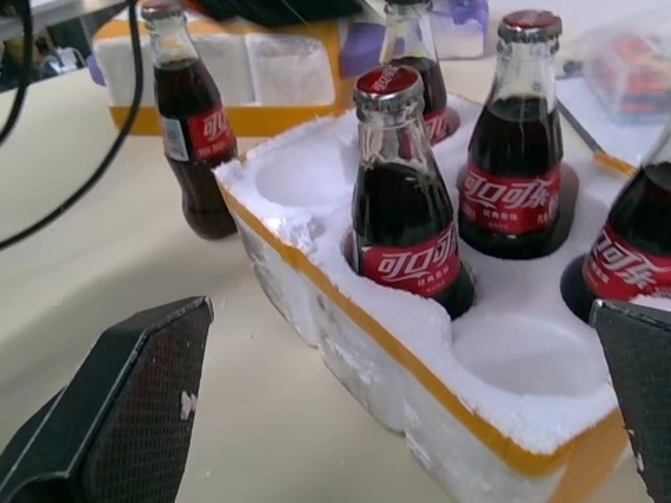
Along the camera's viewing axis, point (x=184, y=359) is 8 cm out.
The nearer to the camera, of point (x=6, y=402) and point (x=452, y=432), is point (x=452, y=432).
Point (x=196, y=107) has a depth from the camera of 39 cm.
